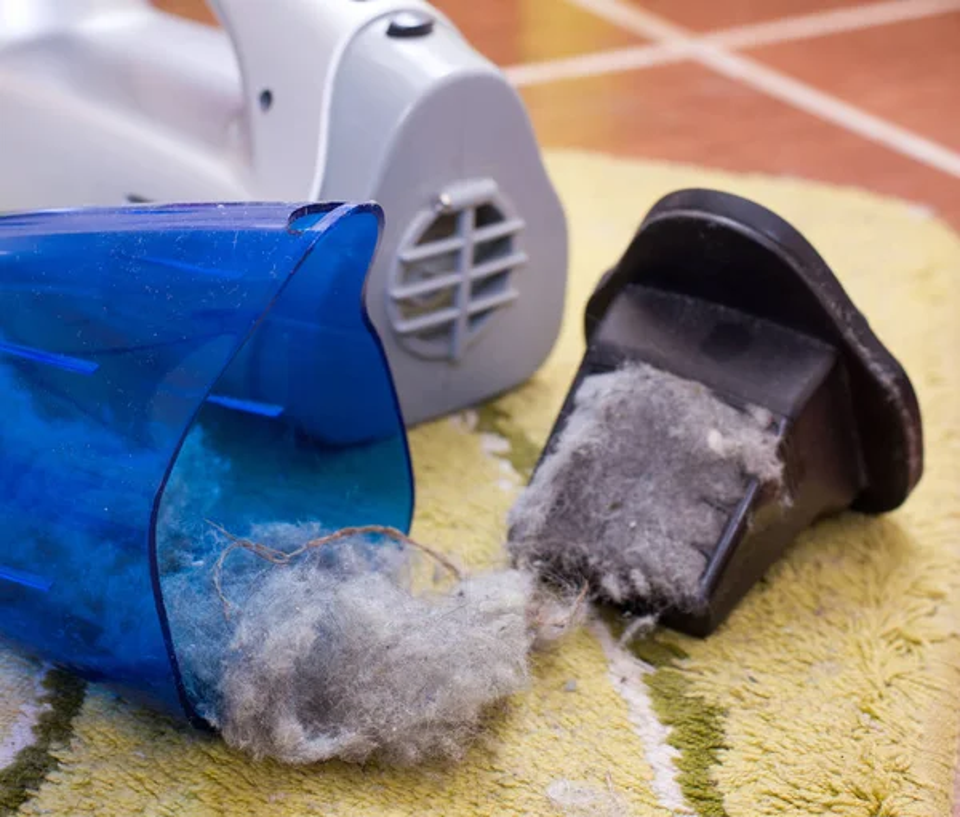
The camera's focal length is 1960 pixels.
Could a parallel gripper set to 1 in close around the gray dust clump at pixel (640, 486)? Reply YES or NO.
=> NO.
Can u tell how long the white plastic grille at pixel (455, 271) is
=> 2.2 in.
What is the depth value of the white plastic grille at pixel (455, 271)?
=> 23.5 in.
